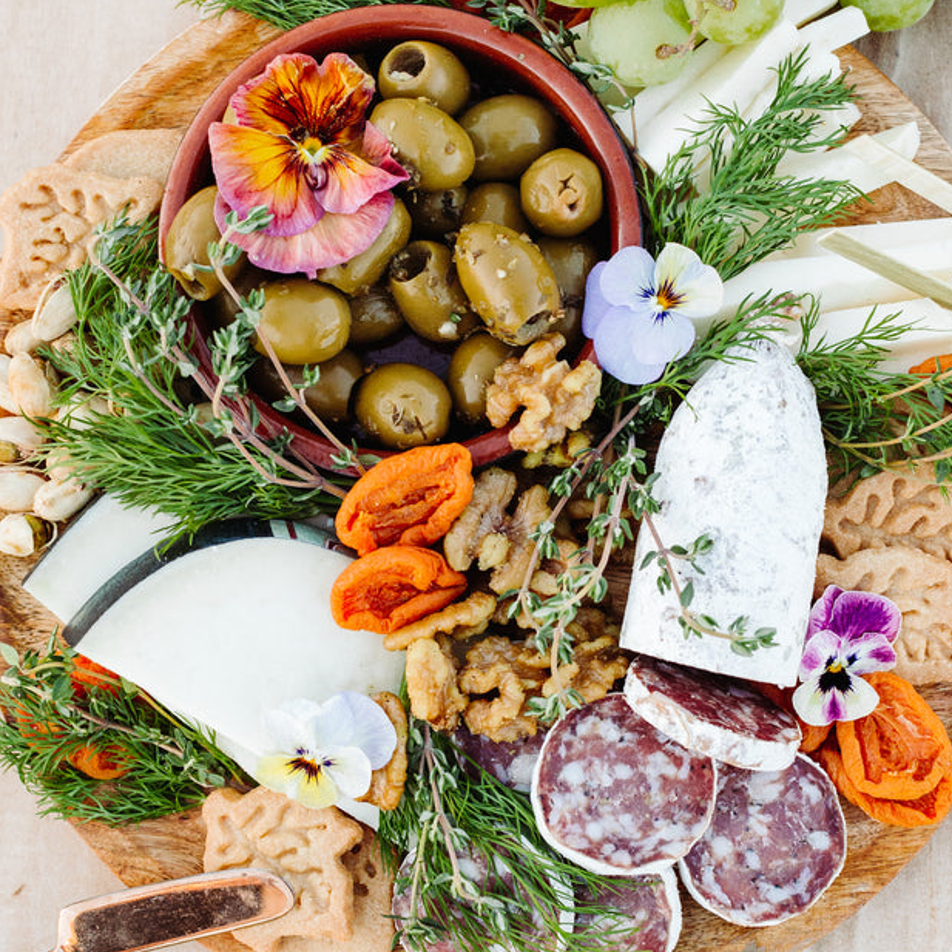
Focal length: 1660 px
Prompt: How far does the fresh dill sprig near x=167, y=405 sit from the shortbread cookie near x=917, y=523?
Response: 21.0 centimeters.

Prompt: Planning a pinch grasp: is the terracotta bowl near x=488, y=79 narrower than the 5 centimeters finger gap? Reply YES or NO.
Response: NO.

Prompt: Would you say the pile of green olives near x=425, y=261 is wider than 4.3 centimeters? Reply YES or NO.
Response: YES.

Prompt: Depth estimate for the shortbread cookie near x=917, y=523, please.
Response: 46.6 centimeters.

